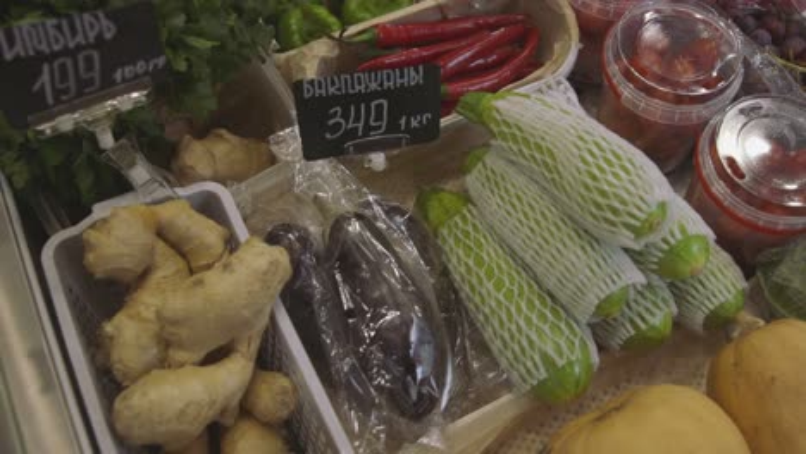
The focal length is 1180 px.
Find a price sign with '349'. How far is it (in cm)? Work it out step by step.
Pixel: (367, 110)
Opposite edges: (298, 121), (440, 98)
Size in pixels = sqrt((440 - 298)^2 + (121 - 98)^2) = 144 px
Physical size ≈ 11.3 cm
Distance from the camera = focal length * physical size / size in pixels = 1180 * 11.3 / 144 = 92.6 cm
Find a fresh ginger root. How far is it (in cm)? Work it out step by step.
Pixel: (142, 320)
Opposite edges: (117, 380), (169, 246)
Size in pixels = sqrt((169 - 117)^2 + (380 - 246)^2) = 144 px
Physical size ≈ 9.6 cm
Distance from the camera = focal length * physical size / size in pixels = 1180 * 9.6 / 144 = 78.7 cm
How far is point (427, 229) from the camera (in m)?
0.96
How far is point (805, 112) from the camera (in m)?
1.03
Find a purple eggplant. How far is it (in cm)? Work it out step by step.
Pixel: (386, 315)
Opposite edges: (345, 214), (426, 415)
Size in pixels = sqrt((426 - 345)^2 + (415 - 214)^2) = 217 px
Physical size ≈ 16.1 cm
Distance from the camera = focal length * physical size / size in pixels = 1180 * 16.1 / 217 = 87.5 cm
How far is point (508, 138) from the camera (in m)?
0.93
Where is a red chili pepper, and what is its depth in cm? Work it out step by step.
Pixel: (434, 30)
Opposite edges: (350, 40), (526, 18)
Size in pixels = sqrt((526 - 350)^2 + (40 - 18)^2) = 177 px
Physical size ≈ 17.0 cm
Distance from the camera = focal length * physical size / size in pixels = 1180 * 17.0 / 177 = 113.3 cm
